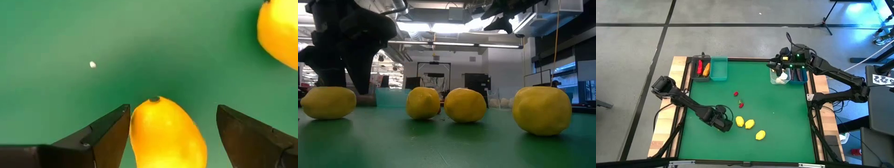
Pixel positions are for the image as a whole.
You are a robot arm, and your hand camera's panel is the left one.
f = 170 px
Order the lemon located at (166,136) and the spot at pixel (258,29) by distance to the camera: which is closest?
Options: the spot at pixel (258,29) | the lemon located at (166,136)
the lemon located at (166,136)
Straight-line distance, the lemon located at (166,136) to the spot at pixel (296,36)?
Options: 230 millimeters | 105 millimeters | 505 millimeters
105 millimeters
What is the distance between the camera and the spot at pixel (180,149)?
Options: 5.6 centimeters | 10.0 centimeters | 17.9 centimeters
10.0 centimeters
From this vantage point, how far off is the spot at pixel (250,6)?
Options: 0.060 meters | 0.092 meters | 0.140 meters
0.140 meters
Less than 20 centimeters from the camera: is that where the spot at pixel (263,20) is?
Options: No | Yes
Yes
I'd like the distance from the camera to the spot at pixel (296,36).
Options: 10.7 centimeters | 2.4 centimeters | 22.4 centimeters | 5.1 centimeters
10.7 centimeters
